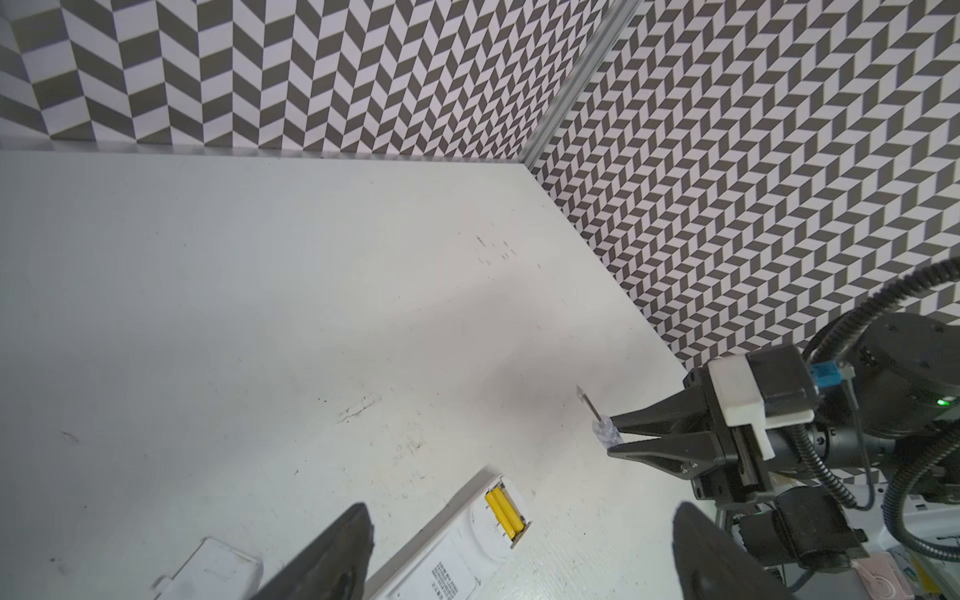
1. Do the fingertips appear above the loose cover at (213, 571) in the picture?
yes
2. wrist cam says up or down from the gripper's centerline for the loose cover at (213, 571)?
down
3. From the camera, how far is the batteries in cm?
31.3
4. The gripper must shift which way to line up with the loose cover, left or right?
left
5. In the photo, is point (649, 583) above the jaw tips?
no
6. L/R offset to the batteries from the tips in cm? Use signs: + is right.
-1.0
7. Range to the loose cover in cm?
20.1
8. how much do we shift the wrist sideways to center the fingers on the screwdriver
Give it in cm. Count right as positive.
7.0
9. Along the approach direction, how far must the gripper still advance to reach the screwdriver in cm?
14.5
